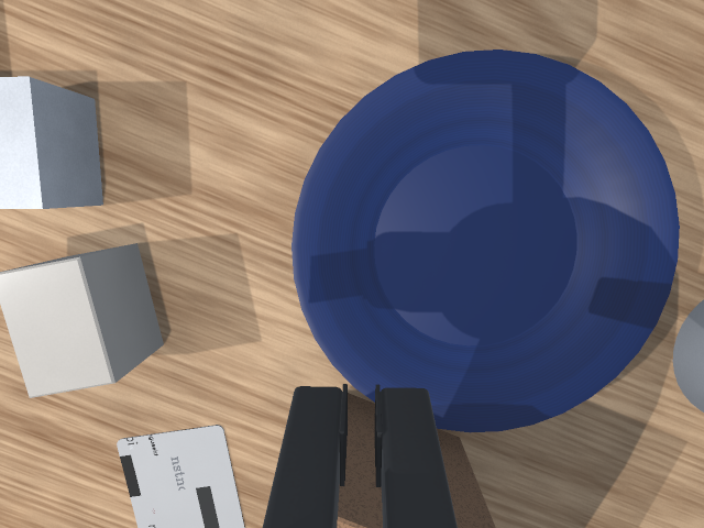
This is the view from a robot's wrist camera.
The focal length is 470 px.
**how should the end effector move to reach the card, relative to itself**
8.9 centimeters to the left, then 10.9 centimeters down, then 8.6 centimeters forward.

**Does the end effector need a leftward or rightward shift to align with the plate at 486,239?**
Right.

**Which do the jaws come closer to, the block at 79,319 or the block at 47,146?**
The block at 79,319.

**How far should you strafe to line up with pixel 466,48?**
4.4 centimeters to the right.

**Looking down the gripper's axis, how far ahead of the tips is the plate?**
10.7 centimeters.

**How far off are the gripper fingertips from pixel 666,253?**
15.7 centimeters.

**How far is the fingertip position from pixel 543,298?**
13.2 centimeters.

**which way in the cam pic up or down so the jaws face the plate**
Up.

